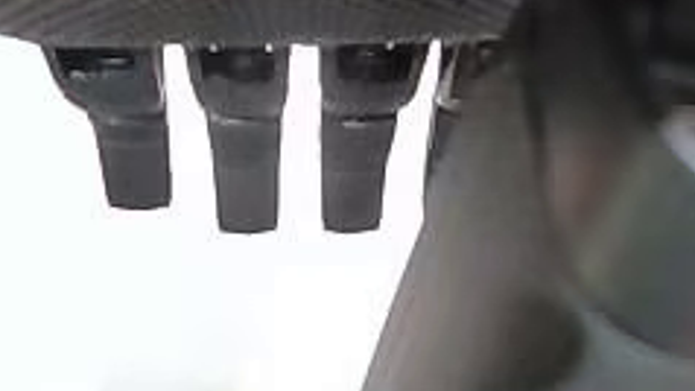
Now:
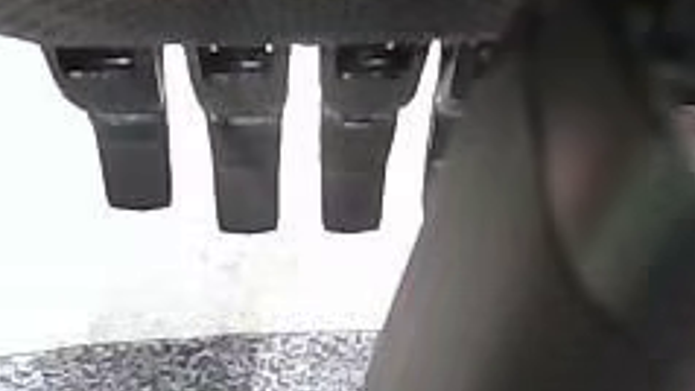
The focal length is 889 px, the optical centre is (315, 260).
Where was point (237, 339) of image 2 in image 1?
out of view
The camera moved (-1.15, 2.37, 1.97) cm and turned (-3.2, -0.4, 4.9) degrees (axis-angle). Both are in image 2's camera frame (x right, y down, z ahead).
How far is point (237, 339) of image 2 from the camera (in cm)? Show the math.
In image 1: out of view, so can't triangulate
Estimated depth ≈ 50.5 cm
